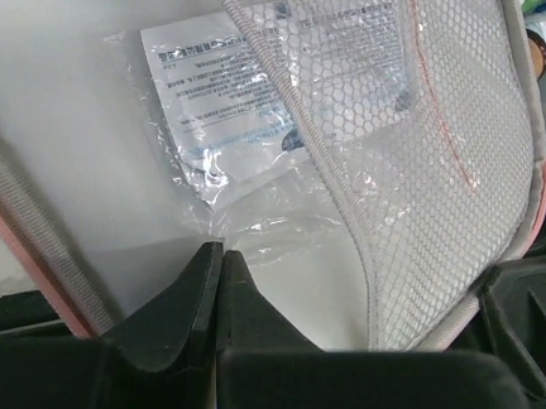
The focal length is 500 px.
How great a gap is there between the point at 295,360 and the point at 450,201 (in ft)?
0.577

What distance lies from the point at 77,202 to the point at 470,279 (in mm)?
151

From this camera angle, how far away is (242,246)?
162 millimetres

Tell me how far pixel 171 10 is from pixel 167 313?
9.4 centimetres

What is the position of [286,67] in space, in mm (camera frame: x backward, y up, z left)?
(-157, 43, -4)

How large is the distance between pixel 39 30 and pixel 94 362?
119 mm

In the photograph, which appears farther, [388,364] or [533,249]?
[533,249]

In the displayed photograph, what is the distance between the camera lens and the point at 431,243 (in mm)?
188

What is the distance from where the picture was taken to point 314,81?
0.163m

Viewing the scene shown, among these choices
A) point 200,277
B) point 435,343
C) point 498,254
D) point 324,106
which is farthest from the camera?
point 498,254

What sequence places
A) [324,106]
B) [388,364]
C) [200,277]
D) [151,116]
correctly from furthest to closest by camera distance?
[324,106] > [151,116] > [200,277] > [388,364]

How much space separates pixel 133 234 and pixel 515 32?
0.193 metres

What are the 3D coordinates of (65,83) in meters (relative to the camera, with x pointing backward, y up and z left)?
(-0.131, 0.033, 0.057)

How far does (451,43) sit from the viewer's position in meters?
0.204

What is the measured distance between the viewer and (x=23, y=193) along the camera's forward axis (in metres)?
0.122

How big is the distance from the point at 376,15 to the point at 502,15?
8.1 centimetres

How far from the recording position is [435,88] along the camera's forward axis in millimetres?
197

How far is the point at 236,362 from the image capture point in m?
0.033

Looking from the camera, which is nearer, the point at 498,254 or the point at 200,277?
the point at 200,277

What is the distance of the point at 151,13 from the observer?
0.141m

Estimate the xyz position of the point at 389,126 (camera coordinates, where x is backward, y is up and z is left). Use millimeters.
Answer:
(-182, 28, -42)

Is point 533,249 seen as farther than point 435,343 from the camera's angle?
Yes

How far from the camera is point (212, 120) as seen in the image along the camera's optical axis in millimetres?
150
